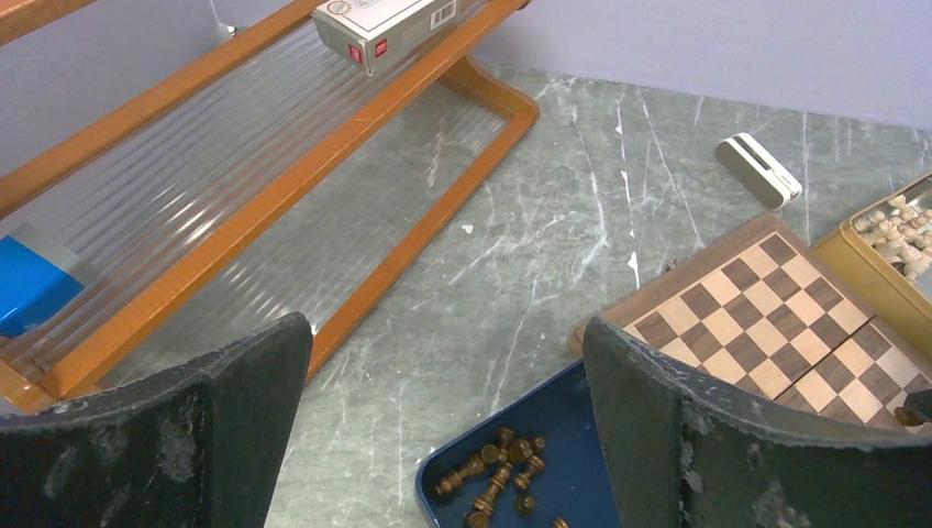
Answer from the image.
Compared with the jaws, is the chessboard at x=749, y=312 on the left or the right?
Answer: right
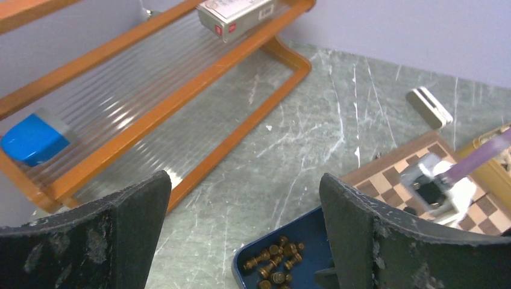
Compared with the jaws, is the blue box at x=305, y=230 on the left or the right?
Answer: right
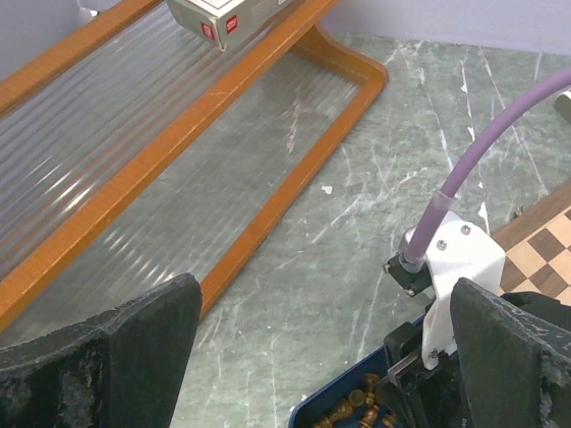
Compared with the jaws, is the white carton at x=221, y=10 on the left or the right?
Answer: left
